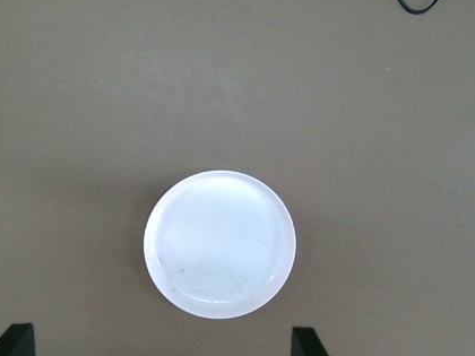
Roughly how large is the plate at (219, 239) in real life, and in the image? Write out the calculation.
Physical size ≈ 18.5 cm
Opposite edges: (144, 244), (295, 244)
Size in the image = 295 − 144 = 151 px
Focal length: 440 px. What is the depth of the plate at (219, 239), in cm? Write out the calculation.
Depth = focal length × physical size / size in the image = 440 × 18.5 / 151 = 53.9 cm
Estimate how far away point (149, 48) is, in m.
0.525
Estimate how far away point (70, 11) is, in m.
0.519
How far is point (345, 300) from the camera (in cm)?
56.0
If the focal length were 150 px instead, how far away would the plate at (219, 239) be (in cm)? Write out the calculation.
Depth = focal length × physical size / size in the image = 150 × 18.5 / 151 = 18.4 cm
